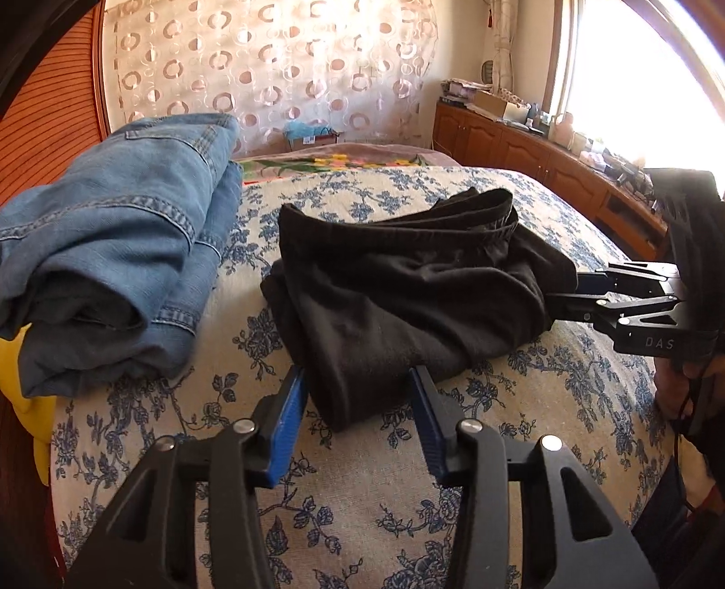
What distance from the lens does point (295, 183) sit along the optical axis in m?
0.316

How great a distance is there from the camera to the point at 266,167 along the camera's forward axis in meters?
1.040

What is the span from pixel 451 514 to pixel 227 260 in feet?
0.772

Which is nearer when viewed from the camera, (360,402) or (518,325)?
(360,402)

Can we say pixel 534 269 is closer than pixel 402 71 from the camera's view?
Yes

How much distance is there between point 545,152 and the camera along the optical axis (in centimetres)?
110.4

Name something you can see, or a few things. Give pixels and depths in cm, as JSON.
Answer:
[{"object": "black pants", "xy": [408, 290], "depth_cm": 14.7}, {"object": "blue-flowered bedspread", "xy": [363, 498], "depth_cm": 10.5}]

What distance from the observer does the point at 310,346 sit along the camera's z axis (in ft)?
0.432

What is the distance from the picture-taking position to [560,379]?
14.9cm

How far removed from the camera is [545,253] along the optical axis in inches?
6.93

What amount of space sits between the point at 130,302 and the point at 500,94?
2.243 metres

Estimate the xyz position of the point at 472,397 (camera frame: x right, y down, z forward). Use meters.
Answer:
(0.064, 0.055, 0.143)

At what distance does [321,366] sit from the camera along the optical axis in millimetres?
118

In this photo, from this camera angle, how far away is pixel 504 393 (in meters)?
0.144

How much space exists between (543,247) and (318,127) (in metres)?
1.928

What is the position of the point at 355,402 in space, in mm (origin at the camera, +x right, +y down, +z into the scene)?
(-3, 45, 118)

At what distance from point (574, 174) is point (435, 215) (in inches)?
55.79

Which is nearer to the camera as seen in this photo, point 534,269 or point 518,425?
point 518,425
